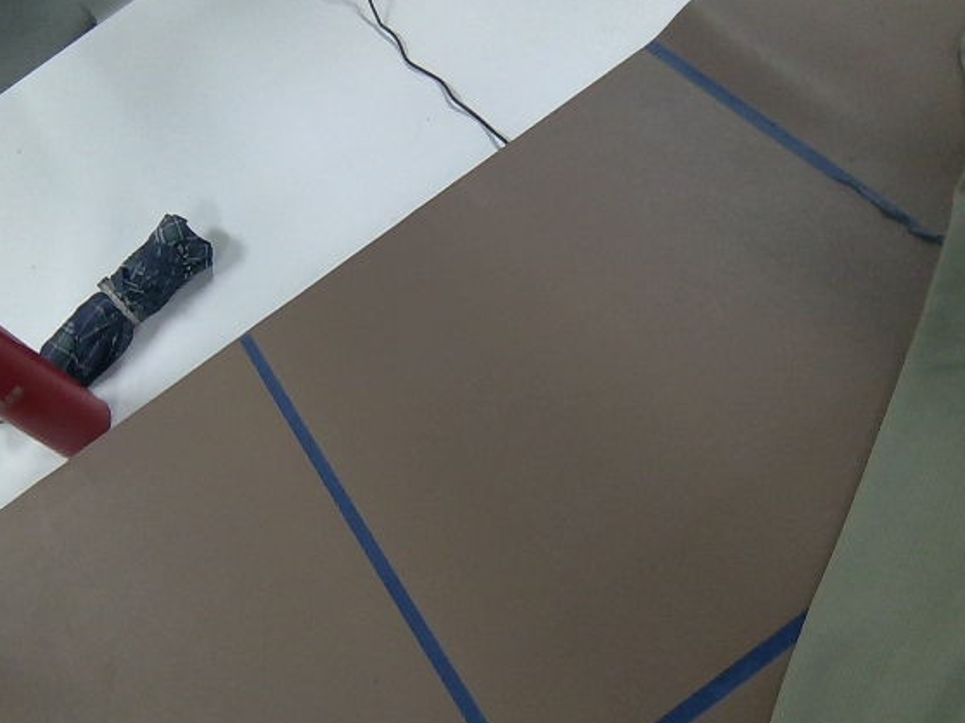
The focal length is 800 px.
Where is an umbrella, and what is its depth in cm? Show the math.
Pixel: (90, 341)
Edge pixels: (105, 279), (144, 318)
Apparent size = sqrt((144 - 105)^2 + (318 - 279)^2) = 55 px
Real size ≈ 5.7 cm
Distance = focal length * real size / apparent size = 800 * 5.7 / 55 = 82.9 cm
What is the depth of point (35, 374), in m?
0.71
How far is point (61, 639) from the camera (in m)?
0.57
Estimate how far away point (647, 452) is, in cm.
50.3
